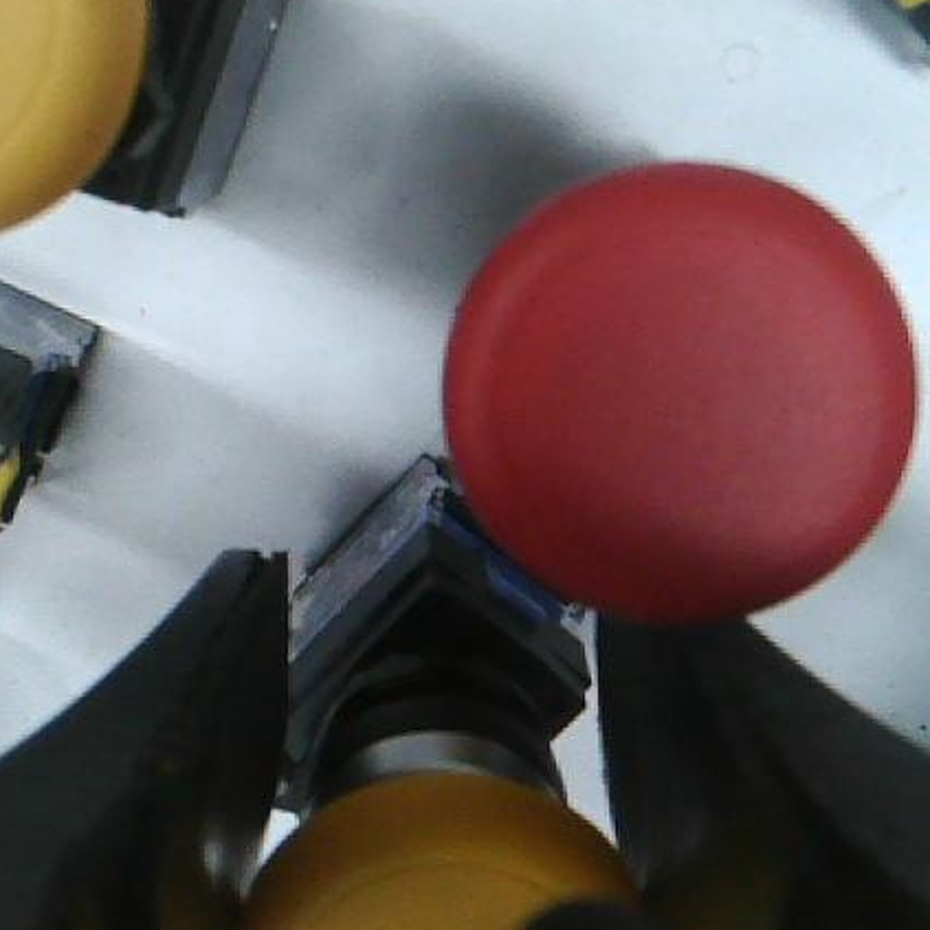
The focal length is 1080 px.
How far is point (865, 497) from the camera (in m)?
0.089
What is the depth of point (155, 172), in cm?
12.5
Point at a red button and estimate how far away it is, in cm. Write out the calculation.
Position in the image: (680, 392)
Edge pixels: (445, 393), (915, 393)
Apparent size = 915 − 445 = 470 px
Real size ≈ 3.9 cm
Distance from the camera = focal length × real size ÷ apparent size = 1080 × 3.9 ÷ 470 = 9.0 cm
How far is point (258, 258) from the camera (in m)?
0.163
